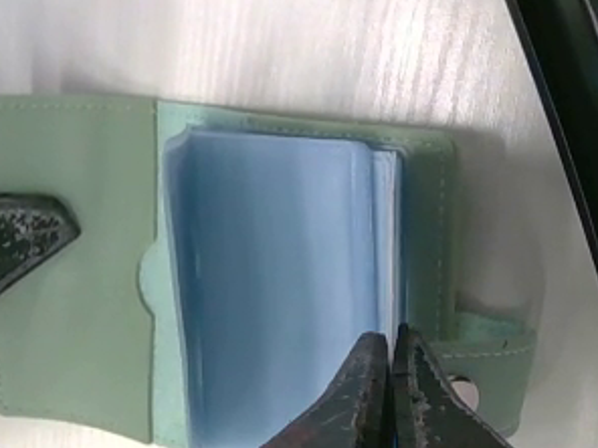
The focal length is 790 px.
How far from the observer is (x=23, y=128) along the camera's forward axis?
0.812 feet

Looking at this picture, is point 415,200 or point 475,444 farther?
point 415,200

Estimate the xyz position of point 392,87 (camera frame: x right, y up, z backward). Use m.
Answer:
(0.022, 0.032, -0.185)

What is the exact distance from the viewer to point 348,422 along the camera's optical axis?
9.8 cm

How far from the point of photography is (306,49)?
0.199m

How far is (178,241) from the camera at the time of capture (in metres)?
0.213

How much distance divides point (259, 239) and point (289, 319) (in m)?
0.021

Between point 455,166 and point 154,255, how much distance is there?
0.102 m

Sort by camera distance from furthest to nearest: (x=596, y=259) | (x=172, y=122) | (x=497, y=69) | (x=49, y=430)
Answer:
(x=49, y=430) → (x=172, y=122) → (x=497, y=69) → (x=596, y=259)

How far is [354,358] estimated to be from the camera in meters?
0.125

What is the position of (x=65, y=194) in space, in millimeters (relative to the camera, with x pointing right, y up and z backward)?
(-69, 9, -248)

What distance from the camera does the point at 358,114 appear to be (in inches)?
7.56

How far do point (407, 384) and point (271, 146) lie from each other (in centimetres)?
9.5

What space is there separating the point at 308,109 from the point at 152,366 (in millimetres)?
98

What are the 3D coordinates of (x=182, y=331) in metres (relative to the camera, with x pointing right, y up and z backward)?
(-0.030, -0.029, -0.216)

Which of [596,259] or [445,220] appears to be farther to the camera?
[445,220]

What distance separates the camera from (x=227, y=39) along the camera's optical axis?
21.4 cm

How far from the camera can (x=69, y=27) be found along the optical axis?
25.2cm

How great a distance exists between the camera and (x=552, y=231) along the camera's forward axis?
165mm

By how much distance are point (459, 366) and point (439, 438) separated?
8.7cm

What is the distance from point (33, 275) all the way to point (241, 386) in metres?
0.084

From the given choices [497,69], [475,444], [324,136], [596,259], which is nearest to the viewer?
[475,444]
